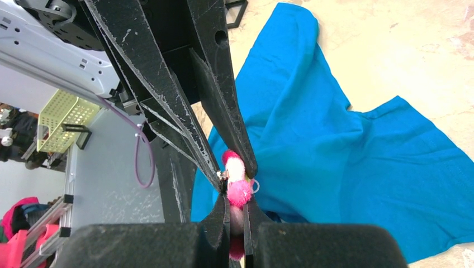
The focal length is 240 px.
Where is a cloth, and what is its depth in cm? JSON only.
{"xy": [369, 167], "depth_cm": 29.4}
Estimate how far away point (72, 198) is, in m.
0.767
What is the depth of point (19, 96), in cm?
94.4
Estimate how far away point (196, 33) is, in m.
0.129
